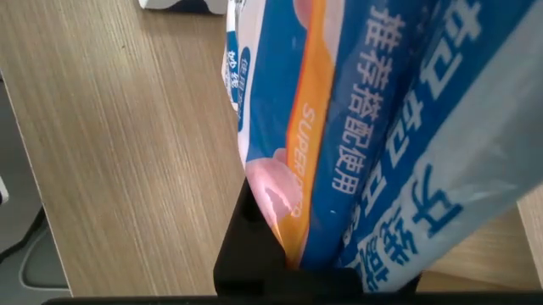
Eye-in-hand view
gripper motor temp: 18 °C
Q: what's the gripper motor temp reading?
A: 18 °C
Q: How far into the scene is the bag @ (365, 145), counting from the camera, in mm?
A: Roughly 57 mm
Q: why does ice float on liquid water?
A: Ice is less dense than liquid water because its molecules spread into an open crystal structure when it freezes.
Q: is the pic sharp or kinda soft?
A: It's a bit soft and low-res, though the larger printed characters are still readable.
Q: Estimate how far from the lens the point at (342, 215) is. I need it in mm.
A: Roughly 67 mm
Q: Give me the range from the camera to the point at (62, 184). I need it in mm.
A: Roughly 246 mm
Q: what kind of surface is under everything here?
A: a light wood-grain tabletop
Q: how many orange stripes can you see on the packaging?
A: There is one orange stripe.
